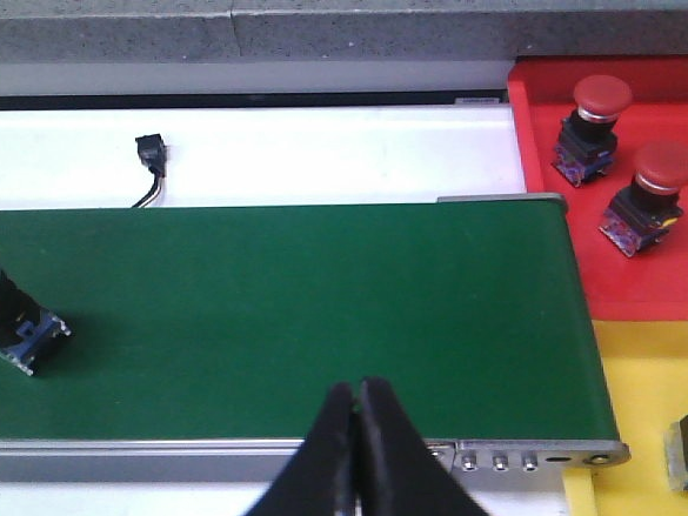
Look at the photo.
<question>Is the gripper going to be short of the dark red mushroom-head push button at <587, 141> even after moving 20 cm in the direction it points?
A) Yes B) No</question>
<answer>A</answer>
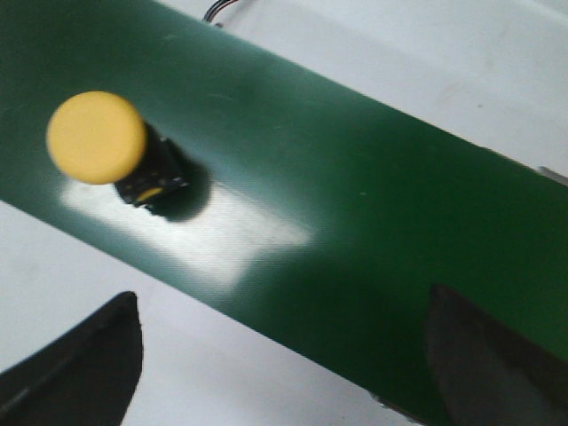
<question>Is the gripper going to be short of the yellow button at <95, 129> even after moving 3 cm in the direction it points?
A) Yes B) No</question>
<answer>A</answer>
